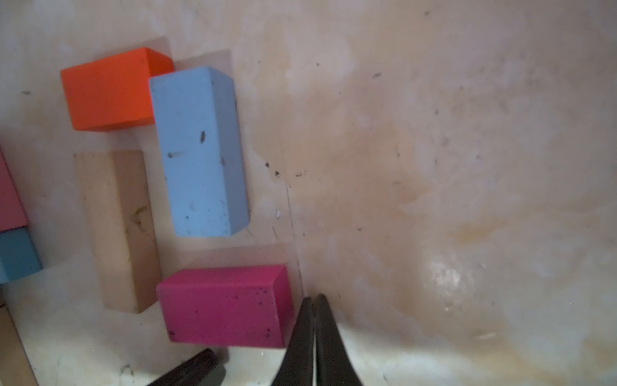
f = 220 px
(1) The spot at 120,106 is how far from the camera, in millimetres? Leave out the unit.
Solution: 93
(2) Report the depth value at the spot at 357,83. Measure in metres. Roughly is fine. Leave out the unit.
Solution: 0.08
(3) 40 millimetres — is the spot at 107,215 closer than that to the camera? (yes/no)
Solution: no
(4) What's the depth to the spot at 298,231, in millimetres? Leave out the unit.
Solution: 96
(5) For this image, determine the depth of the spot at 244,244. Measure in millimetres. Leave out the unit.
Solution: 104
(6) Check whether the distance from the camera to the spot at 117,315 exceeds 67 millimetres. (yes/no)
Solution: yes
